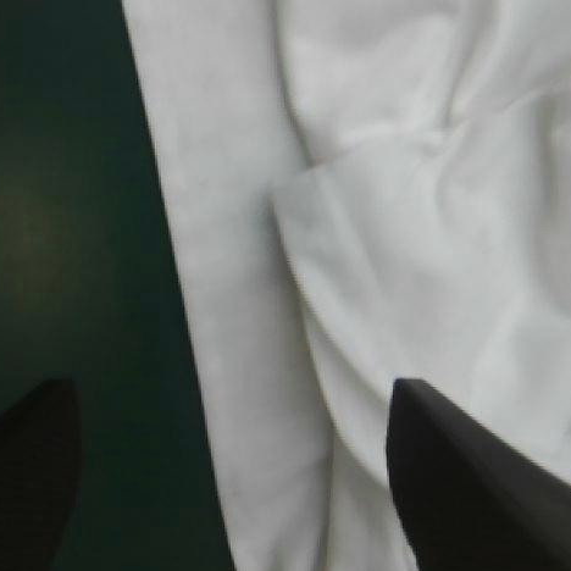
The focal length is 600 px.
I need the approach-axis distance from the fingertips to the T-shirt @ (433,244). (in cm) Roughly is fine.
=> 7
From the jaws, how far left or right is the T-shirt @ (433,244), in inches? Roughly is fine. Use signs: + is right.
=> +2
